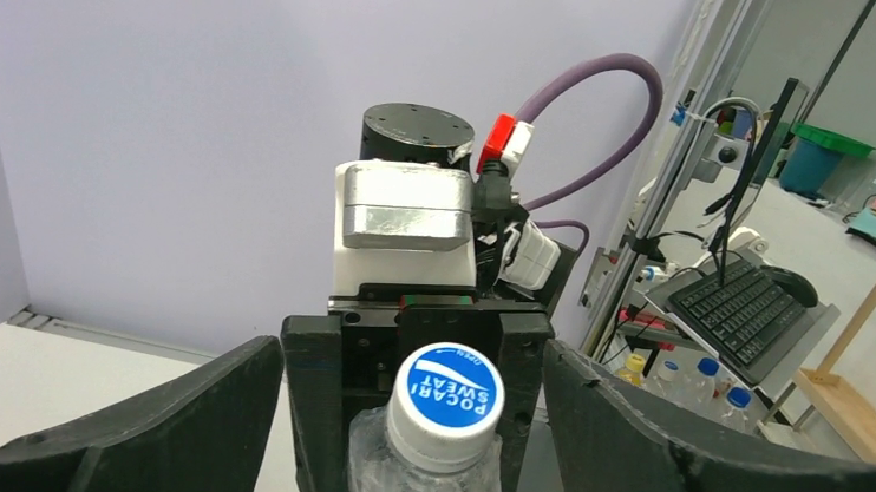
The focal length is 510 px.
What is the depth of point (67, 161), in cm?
82.4
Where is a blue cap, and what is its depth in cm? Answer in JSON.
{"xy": [734, 400], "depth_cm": 80.5}
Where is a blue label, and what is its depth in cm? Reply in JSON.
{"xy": [450, 378], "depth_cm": 13.8}
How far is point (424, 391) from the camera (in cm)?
13.5
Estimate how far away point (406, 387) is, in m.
0.135
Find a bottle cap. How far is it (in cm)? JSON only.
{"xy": [634, 362], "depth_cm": 83.4}
